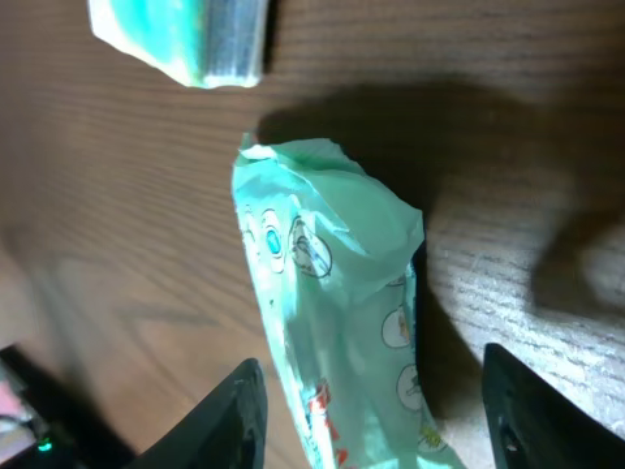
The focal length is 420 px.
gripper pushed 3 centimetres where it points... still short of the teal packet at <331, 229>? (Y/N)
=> N
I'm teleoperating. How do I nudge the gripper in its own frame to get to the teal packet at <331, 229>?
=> 0.6 centimetres to the left; 3.3 centimetres up; 1.3 centimetres forward
